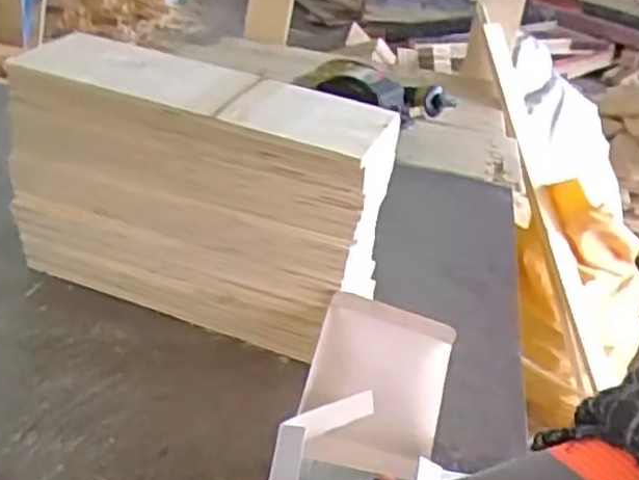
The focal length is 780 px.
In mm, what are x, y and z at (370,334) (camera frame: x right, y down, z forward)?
(46, 86, 711)

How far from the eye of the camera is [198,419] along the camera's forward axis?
664 mm

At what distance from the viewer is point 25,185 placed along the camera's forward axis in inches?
30.55

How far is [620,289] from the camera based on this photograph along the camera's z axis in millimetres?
1641

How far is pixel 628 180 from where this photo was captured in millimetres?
2318

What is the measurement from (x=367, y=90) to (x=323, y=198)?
1.533ft

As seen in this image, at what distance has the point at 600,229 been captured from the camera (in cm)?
146.7

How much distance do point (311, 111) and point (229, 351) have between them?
245 millimetres

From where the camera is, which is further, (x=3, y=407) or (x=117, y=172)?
(x=117, y=172)

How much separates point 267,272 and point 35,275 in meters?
0.266

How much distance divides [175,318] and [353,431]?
0.741 feet

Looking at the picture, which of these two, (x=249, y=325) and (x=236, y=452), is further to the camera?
(x=249, y=325)

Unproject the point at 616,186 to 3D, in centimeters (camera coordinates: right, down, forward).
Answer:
(85.1, -15.3, 224.6)

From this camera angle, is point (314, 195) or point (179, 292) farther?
point (179, 292)

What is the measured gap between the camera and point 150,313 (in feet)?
2.559

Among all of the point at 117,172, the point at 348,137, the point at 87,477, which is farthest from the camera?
the point at 117,172

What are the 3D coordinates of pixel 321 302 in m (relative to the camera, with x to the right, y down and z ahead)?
(0.002, 0.058, 0.723)

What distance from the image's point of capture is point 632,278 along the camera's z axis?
1649 millimetres

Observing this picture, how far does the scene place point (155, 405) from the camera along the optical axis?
2.190 ft

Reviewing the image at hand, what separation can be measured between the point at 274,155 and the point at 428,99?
571mm

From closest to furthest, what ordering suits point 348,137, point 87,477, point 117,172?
point 87,477
point 348,137
point 117,172

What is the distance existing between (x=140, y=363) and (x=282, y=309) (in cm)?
14.0

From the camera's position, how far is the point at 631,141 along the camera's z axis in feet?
7.975
